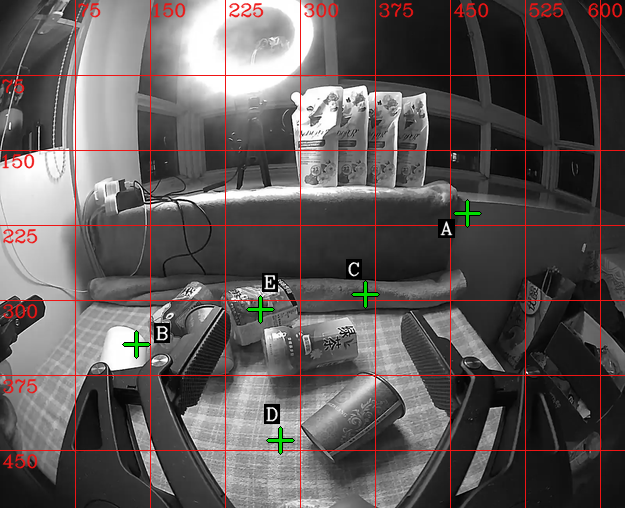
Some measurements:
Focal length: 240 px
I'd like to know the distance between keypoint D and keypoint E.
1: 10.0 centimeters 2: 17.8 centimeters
2
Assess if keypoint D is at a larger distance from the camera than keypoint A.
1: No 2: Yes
1
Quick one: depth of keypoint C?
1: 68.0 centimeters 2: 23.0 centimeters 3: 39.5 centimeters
3
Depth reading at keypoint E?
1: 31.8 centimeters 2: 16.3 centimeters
1
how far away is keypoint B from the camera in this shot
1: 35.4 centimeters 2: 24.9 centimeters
2
